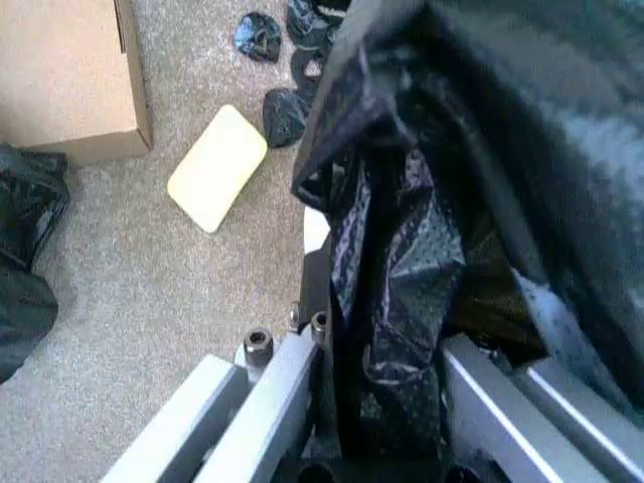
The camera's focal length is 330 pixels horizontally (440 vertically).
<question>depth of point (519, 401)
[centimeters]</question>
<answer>6.7</answer>
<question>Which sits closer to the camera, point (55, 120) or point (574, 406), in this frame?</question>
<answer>point (574, 406)</answer>
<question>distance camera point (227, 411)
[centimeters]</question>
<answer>7.5</answer>
